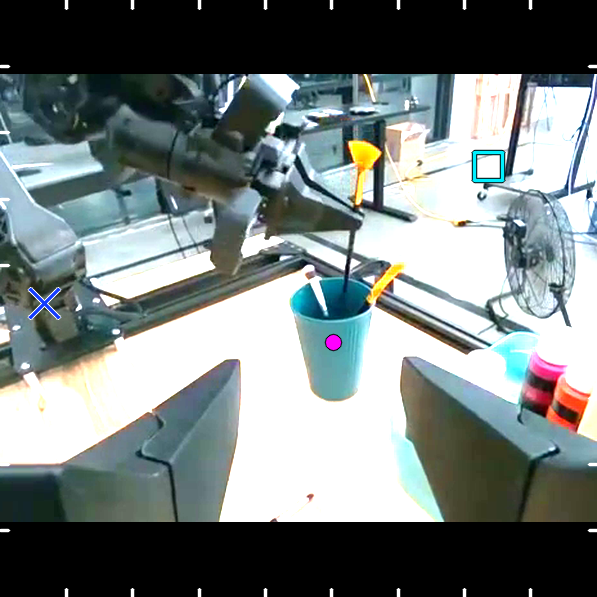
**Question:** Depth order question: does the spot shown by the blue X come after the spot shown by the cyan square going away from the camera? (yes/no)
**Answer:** No.

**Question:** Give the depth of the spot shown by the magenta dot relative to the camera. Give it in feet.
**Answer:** 1.2

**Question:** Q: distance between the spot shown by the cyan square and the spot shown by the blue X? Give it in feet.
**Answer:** 14.9

